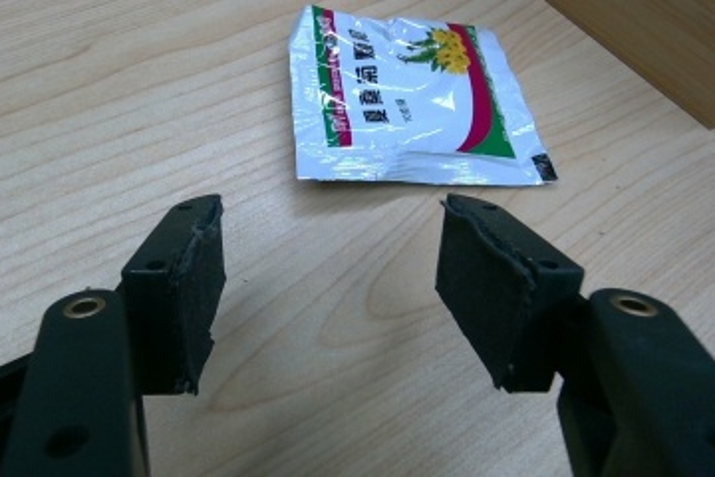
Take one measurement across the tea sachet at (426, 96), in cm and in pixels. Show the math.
Physical size: about 7.9 cm
Endpoints: (293, 92), (523, 100)
Apparent size = sqrt((523 - 293)^2 + (100 - 92)^2) = 230 px
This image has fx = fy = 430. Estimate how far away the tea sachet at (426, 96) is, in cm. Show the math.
Depth = focal length * physical size / apparent size = 430 * 7.9 / 230 = 14.8 cm
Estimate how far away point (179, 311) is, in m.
0.07
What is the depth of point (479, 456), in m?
0.10
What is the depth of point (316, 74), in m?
0.14
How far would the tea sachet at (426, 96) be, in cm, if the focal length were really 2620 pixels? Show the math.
Depth = focal length * physical size / apparent size = 2620 * 7.9 / 230 = 90.0 cm
